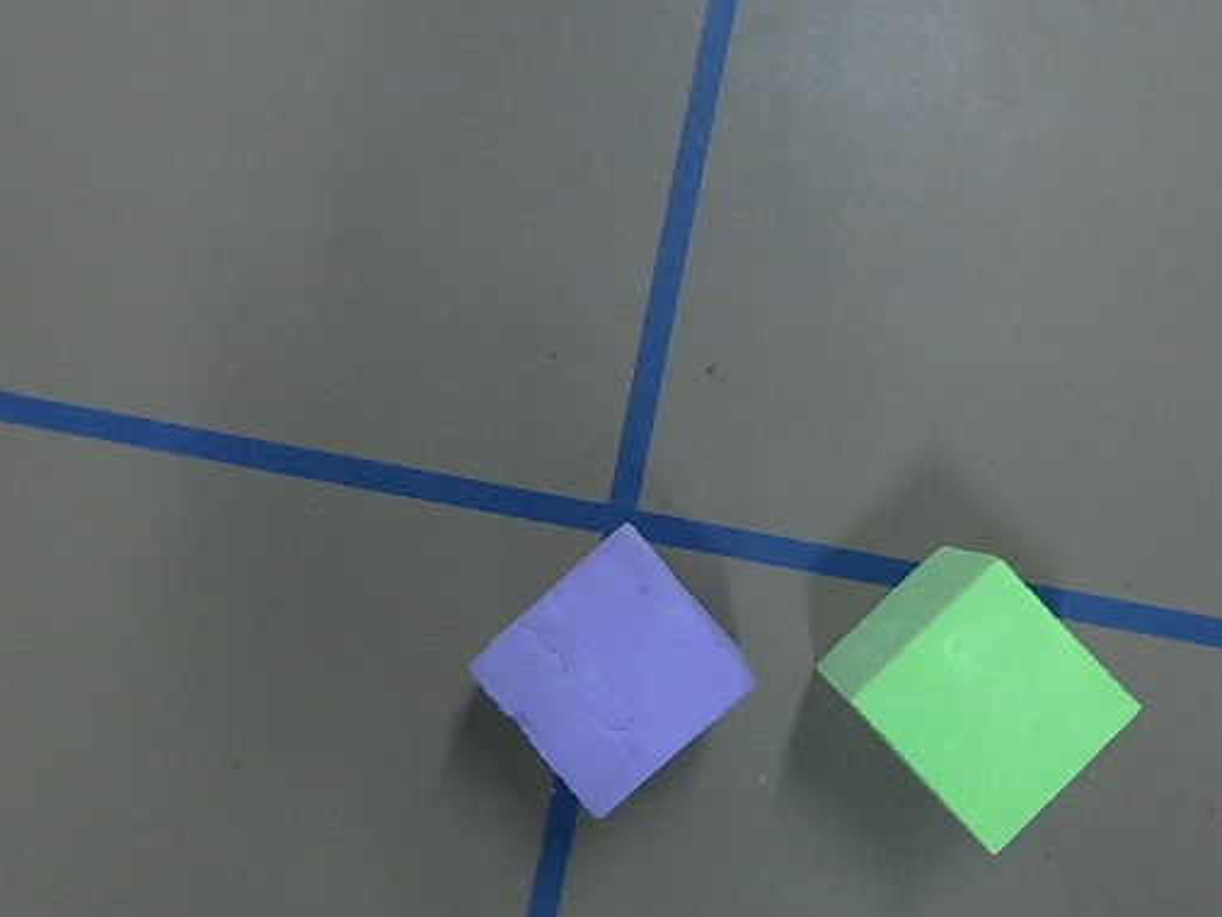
From the camera's view, which side of the purple cube @ 613,673 faces away from the green cube @ 973,681, right or left, so a sideways reach there won't hit the green cube @ 973,681? left
After rotating the frame by 180°, which direction from the green cube @ 973,681, right or left, would you look to find the purple cube @ 613,673? right
